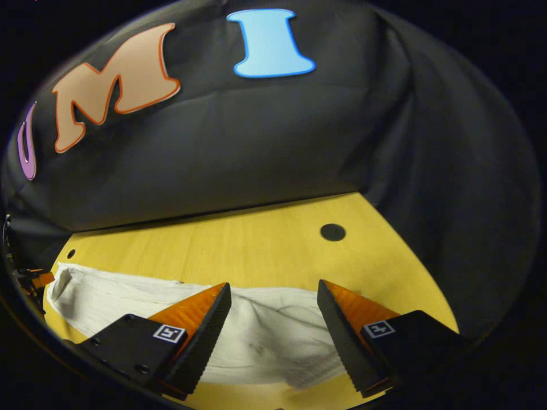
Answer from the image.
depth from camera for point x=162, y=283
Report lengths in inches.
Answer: 9.4 in
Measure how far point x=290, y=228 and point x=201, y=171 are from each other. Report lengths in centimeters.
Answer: 21.3 cm
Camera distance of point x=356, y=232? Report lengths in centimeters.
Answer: 33.0 cm
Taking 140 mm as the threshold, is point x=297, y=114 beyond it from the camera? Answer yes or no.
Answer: yes
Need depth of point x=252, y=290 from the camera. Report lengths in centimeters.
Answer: 24.2 cm
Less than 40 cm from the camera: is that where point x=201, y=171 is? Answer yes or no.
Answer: yes
